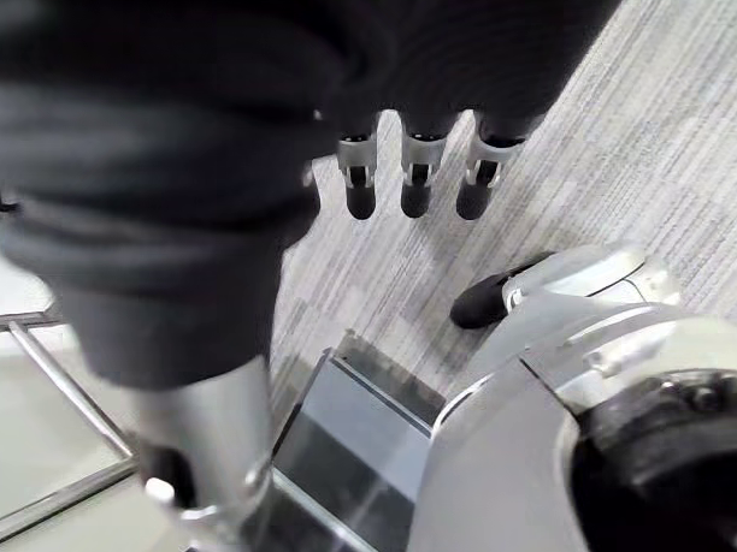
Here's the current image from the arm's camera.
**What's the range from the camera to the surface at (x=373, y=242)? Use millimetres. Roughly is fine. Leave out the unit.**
648

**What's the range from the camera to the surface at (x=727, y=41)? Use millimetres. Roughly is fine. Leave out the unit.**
499

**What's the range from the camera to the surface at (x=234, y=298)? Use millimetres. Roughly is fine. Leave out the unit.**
61

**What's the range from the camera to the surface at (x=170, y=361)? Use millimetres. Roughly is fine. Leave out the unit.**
63

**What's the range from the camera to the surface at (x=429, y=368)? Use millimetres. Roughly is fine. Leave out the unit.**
626

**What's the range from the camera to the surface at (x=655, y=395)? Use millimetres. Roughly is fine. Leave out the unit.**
130

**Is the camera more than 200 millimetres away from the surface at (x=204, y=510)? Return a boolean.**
False

